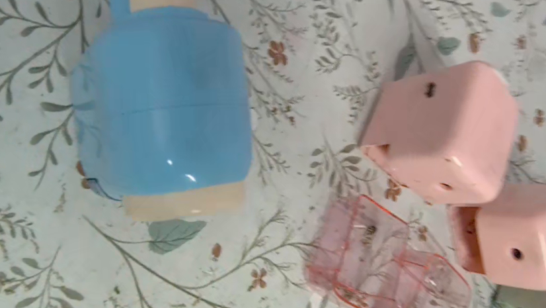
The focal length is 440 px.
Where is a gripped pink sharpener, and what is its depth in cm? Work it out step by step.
Pixel: (440, 130)
Edge pixels: (373, 110), (512, 147)
Size in the image = √((512 − 373)² + (147 − 110)²) = 144 px
True size ≈ 8.7 cm
Distance = focal length × true size ÷ size in the image = 440 × 8.7 ÷ 144 = 26.6 cm
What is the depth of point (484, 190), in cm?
25.1
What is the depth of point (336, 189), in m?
0.29
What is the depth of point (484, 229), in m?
0.32
